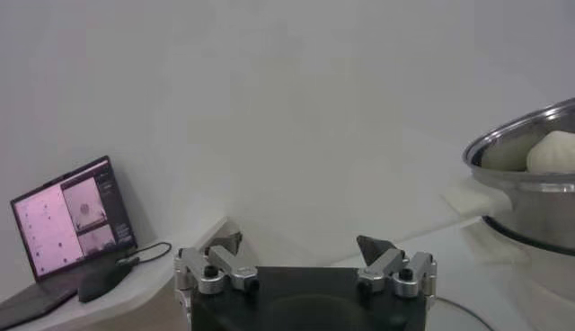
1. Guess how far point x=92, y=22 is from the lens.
Around 0.732 m
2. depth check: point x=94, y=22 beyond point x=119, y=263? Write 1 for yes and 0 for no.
1
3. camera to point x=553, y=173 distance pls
Around 0.234 m
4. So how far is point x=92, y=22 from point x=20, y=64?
Around 0.256 m
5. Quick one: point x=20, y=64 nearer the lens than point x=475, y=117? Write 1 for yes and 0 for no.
0
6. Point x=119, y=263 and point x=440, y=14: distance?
Around 0.796 m
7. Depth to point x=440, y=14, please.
Around 0.578 m
